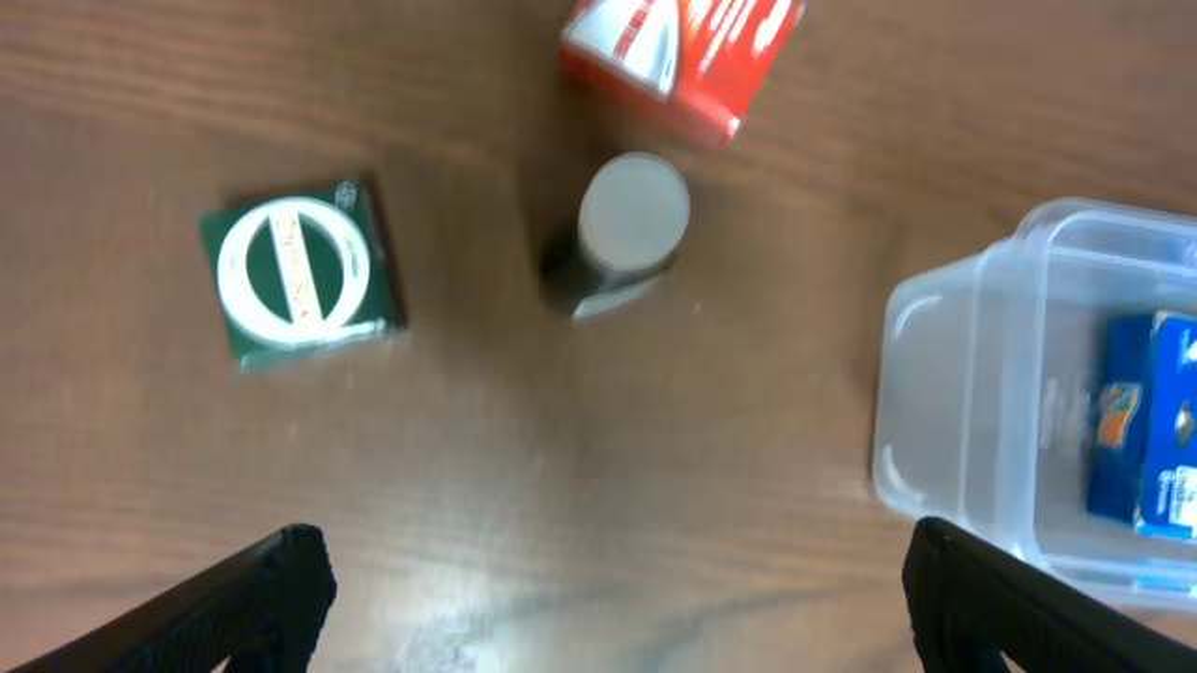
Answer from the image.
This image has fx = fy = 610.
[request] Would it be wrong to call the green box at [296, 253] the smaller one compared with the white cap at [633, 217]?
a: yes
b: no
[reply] a: yes
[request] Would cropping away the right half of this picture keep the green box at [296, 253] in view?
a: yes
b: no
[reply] a: yes
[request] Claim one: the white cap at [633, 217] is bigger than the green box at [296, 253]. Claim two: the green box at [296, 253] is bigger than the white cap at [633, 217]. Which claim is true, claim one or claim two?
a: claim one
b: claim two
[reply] b: claim two
